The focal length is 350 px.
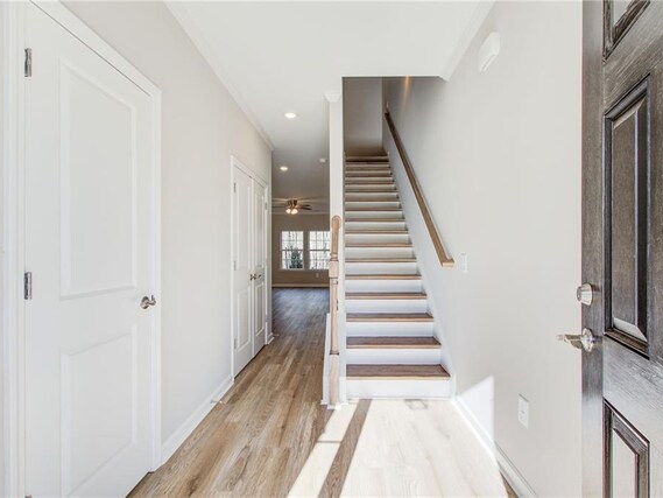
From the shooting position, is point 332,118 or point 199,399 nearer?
point 199,399

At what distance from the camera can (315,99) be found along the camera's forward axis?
128 inches

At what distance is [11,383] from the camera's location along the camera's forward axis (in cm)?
112

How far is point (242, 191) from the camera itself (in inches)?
137

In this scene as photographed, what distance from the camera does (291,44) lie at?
2.34 metres

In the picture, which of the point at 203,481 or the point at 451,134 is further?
the point at 451,134

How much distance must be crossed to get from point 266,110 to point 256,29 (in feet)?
4.48

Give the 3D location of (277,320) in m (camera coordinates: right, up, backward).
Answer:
(-0.90, -1.20, -6.00)

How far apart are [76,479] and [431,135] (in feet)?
10.9

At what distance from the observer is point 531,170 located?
4.92 ft

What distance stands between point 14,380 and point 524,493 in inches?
80.4

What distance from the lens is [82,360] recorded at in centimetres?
140

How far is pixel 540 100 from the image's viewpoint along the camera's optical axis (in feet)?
4.72

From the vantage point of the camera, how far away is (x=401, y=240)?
175 inches

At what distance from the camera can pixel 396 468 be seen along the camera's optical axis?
1859 millimetres

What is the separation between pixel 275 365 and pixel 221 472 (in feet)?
5.65

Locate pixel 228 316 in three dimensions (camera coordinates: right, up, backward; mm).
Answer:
(-871, -576, -3043)

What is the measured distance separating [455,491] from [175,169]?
2.25 meters

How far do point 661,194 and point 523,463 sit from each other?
153 centimetres

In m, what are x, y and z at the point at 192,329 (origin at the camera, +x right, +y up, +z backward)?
(-0.90, -0.52, -2.33)

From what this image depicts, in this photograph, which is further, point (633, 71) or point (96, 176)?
point (96, 176)

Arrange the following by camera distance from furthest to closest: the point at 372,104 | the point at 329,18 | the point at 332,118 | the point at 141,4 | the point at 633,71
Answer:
the point at 372,104 > the point at 332,118 > the point at 329,18 > the point at 141,4 > the point at 633,71

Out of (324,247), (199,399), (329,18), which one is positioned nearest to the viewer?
(329,18)
